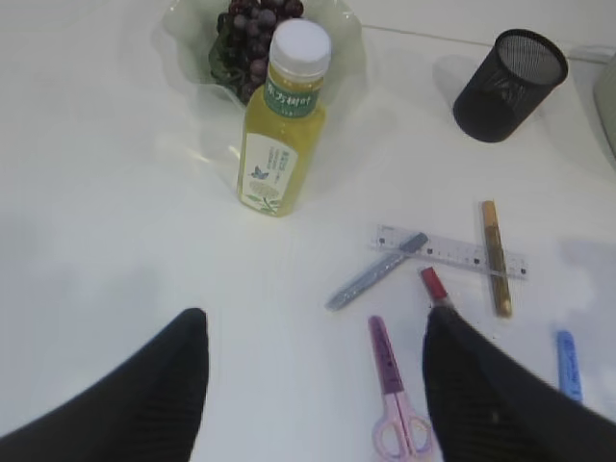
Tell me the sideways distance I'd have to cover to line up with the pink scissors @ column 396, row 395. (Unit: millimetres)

right: 72 mm

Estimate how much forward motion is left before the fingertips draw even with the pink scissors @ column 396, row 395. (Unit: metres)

0.229 m

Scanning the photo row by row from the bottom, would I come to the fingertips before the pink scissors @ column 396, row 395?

no

